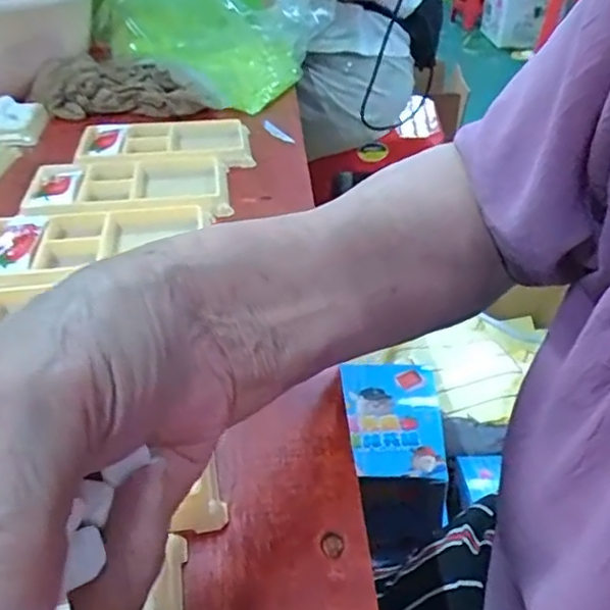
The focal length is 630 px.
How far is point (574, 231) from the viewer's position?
0.23 meters

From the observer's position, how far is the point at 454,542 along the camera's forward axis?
328 millimetres

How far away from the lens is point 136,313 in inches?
5.87

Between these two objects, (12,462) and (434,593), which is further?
(434,593)

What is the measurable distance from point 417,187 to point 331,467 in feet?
0.42

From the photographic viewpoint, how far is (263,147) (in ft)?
1.68

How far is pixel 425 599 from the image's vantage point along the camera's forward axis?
31.7 cm

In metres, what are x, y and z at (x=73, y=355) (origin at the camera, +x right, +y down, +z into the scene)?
(-0.048, 0.011, 0.131)

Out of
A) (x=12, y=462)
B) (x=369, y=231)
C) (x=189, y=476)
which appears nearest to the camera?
(x=12, y=462)

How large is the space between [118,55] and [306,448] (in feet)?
1.63

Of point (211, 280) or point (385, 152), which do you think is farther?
point (385, 152)

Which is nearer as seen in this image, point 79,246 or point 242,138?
point 79,246

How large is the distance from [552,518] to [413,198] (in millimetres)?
137

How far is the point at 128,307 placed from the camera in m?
0.15

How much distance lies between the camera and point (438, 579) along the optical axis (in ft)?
1.05

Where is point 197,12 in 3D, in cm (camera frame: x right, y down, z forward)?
(-11.3, -30.6, 65.9)

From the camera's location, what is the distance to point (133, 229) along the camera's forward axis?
0.39 metres

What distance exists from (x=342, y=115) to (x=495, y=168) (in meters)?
0.80

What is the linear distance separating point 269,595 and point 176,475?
0.06 m

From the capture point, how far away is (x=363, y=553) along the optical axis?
8.44 inches

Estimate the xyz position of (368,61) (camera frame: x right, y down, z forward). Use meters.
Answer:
(0.104, -0.398, 1.029)

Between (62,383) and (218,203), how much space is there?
0.30 meters

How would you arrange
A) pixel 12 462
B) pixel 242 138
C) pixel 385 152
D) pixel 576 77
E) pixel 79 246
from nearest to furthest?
pixel 12 462
pixel 576 77
pixel 79 246
pixel 242 138
pixel 385 152
